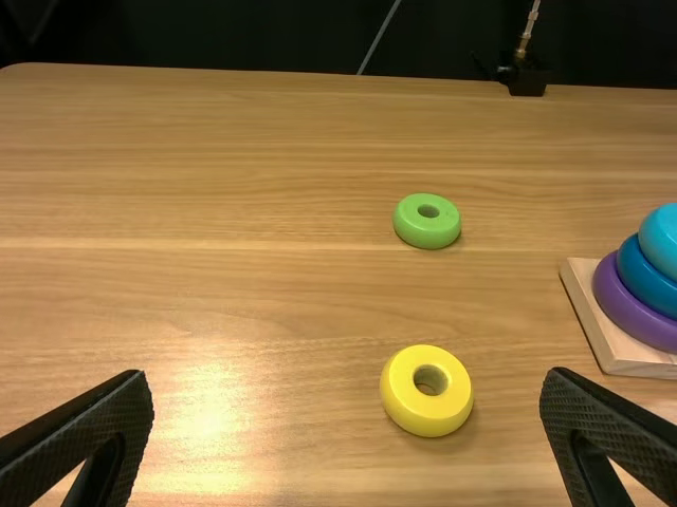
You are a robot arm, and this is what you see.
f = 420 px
Which one's nearer, the spot at x=505, y=299 or the spot at x=326, y=130? spot at x=505, y=299
depth check: the spot at x=421, y=349 beyond the spot at x=125, y=266? Answer yes or no. No.
What's the distance to the spot at x=166, y=355 from the camera position? Give it in meters. 0.24
Which one is more distant from the lens: the spot at x=77, y=120 or the spot at x=297, y=262? spot at x=77, y=120
